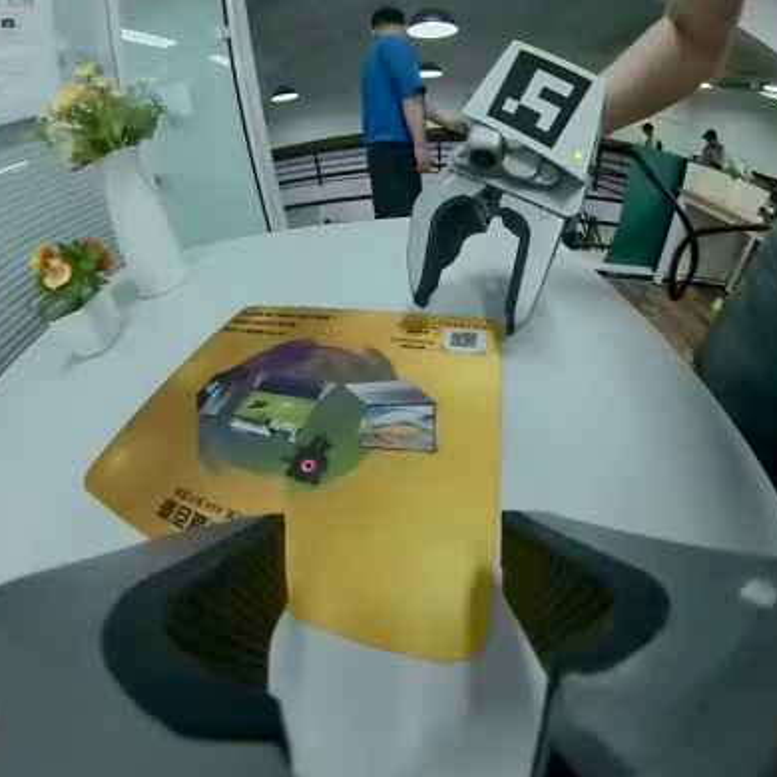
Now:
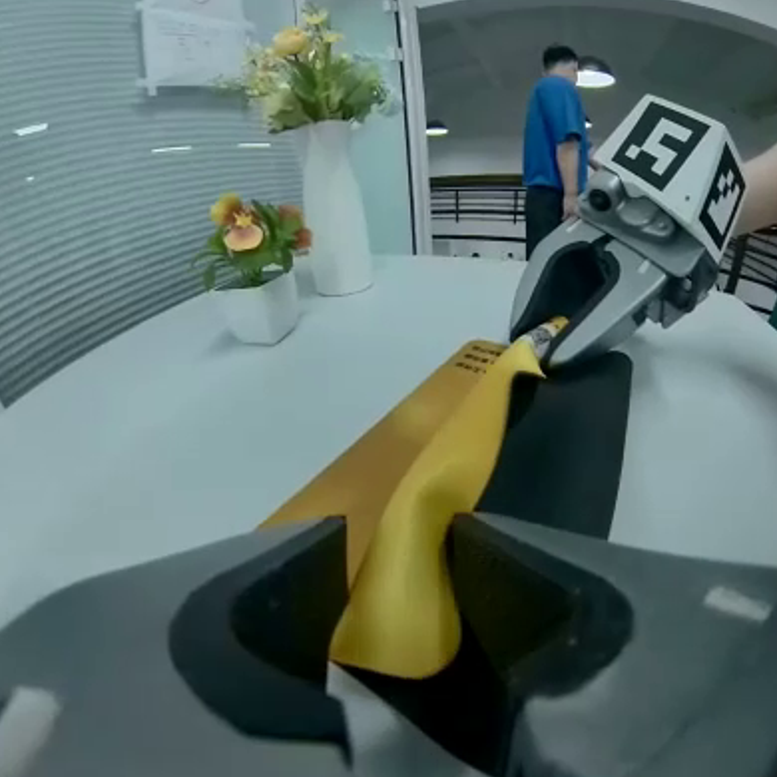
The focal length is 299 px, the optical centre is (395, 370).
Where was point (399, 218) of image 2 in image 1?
[245, 198]
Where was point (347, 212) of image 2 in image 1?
[149, 223]
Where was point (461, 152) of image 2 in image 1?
[312, 117]
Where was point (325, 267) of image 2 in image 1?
[143, 273]
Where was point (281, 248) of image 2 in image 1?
[88, 275]
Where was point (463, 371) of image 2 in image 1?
[228, 335]
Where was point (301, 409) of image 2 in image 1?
[119, 392]
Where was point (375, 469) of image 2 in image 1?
[155, 414]
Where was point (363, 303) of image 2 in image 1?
[177, 299]
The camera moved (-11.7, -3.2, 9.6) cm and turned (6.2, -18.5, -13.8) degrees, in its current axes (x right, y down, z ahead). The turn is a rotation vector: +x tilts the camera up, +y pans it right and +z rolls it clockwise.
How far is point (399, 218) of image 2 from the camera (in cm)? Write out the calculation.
Match in image 1: (245, 198)
Lens distortion: too large to triangulate
Depth by eye ≈ 173.1 cm
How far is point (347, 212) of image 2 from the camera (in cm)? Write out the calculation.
Match in image 1: (149, 223)
Lens distortion: too large to triangulate
Depth by eye ≈ 37.6 cm
